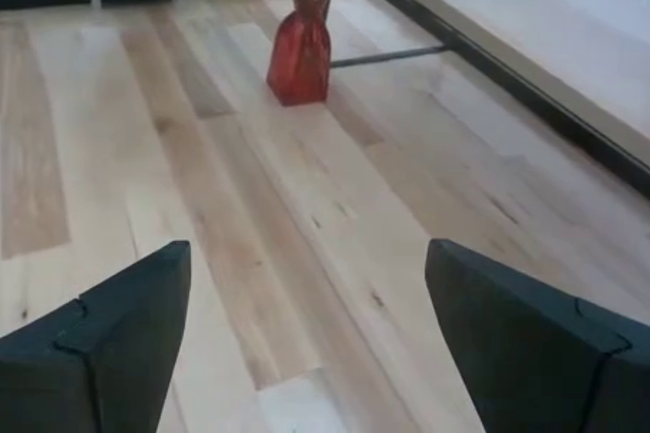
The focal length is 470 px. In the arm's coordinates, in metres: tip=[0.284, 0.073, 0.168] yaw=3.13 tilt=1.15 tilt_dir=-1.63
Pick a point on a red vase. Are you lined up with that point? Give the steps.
Red vase: at (300, 58)
Spot straight below the gripper: below the picture
Offset right in the picture ≈ 0.037 m
Offset up in the picture ≈ 0.344 m
Picture right, in the arm's axes = (cos(yaw), sin(yaw)) = (cos(3.13), sin(3.13)) = (-1.000, 0.012)
Picture up, in the arm's axes = (-sin(yaw), cos(yaw)) = (-0.012, -1.000)
Move = offset right × picture right + offset up × picture up = 0.037 × (-1.000, 0.012) + 0.344 × (-0.012, -1.000) = (-0.041, -0.344) m
Target = tip + move = (0.284, 0.073) + (-0.041, -0.344) = (0.243, -0.271) m
Distance to move = √((-0.041)² + (-0.344)²) = 0.346 m
Lined up (within 0.02 m)? 0.346 ≥ 0.02, so no
